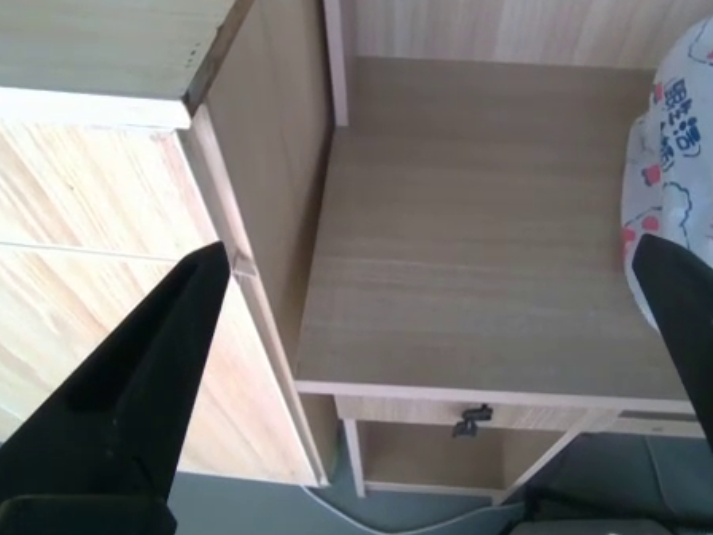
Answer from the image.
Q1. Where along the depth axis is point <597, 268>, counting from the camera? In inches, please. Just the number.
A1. 20.5

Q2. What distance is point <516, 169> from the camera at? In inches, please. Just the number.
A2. 23.7

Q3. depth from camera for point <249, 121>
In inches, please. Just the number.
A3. 14.6

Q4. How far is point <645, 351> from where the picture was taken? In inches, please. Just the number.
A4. 18.4

